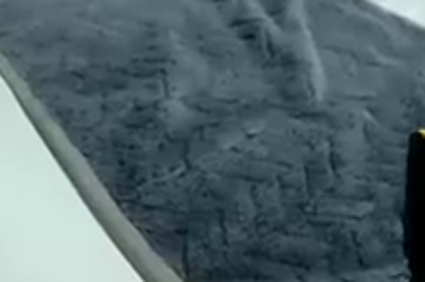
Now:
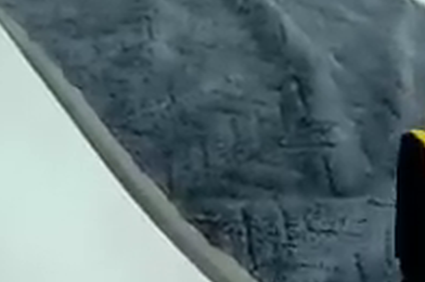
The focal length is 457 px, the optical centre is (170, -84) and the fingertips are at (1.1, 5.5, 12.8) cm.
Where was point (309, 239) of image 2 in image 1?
out of view
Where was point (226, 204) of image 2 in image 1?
out of view
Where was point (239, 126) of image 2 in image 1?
[260, 195]
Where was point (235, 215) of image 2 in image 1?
out of view
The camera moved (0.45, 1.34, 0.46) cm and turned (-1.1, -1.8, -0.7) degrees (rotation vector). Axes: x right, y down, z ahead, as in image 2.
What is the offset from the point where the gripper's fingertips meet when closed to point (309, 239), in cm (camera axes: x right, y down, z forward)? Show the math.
Same point in image 1: out of view, so can't triangulate
Depth by eye: about 14.6 cm
Right of the camera: about 5.7 cm
Down from the camera: about 13.1 cm
Offset = (right, down, depth) - fingertips = (5.7, 13.1, 14.6) - (1.1, 5.5, 12.8) = (4.6, 7.6, 1.8) cm
If I closed now, would that point be between the fingertips? no
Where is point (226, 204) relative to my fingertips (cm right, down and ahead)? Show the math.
Same point in image 1: out of view, so can't triangulate
Depth by eye: about 16.4 cm
Right of the camera: about 2.4 cm
Down from the camera: about 12.1 cm
Offset = (right, down, depth) - fingertips = (2.4, 12.1, 16.4) - (1.1, 5.5, 12.8) = (1.3, 6.6, 3.6) cm
If I closed now, would that point be between the fingertips? no
